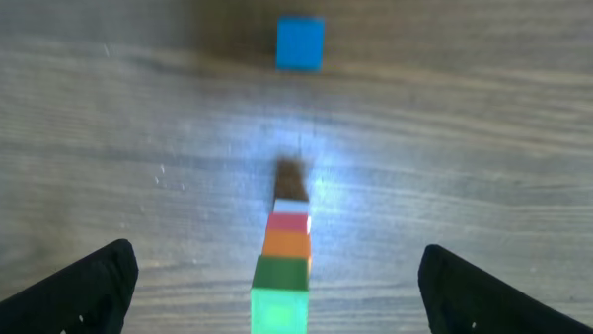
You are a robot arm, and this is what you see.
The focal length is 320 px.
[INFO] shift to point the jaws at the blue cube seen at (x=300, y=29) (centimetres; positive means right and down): 1.1, -5.2
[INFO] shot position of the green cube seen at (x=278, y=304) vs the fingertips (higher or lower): lower
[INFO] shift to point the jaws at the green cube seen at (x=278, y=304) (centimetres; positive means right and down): 0.1, 5.2
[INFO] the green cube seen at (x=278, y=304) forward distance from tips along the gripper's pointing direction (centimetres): 2.3
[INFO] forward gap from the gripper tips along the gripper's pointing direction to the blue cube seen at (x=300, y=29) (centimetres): 12.4
